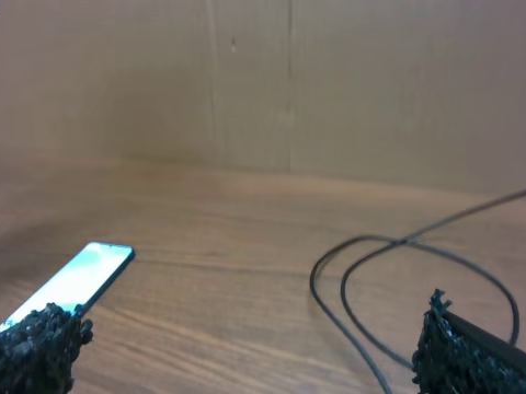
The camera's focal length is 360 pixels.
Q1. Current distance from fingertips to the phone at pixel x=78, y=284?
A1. About 39.4 cm.

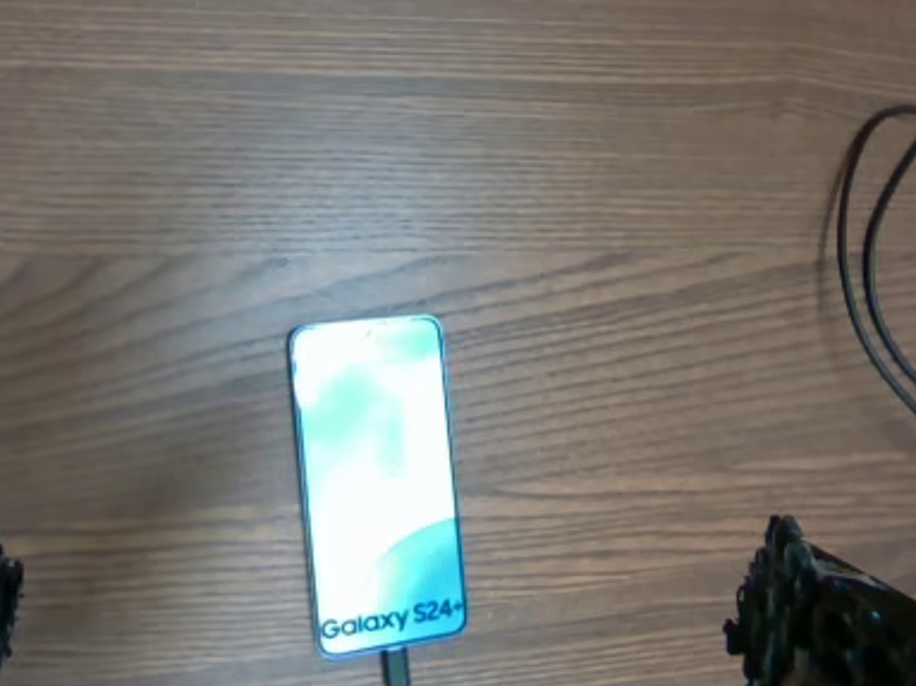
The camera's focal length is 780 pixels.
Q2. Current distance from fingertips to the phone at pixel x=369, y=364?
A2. About 28.3 cm.

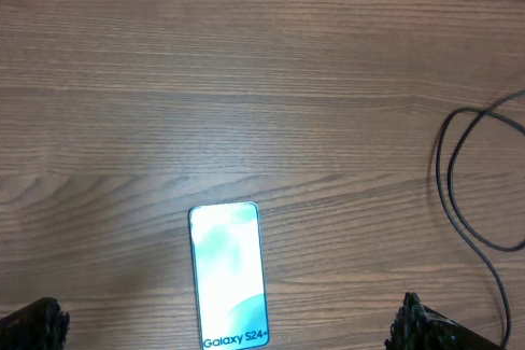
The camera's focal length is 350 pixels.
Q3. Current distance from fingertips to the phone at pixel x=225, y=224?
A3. About 28.3 cm.

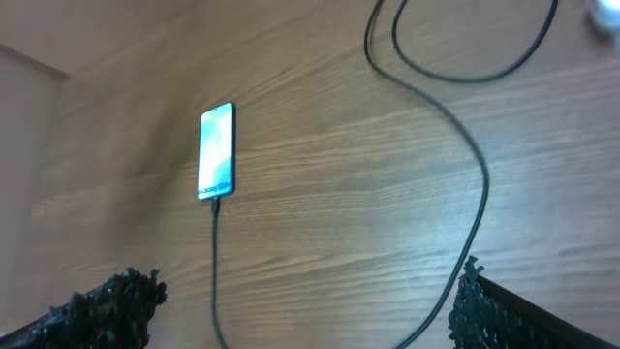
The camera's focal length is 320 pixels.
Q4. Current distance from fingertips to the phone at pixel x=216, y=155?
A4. About 44.6 cm.

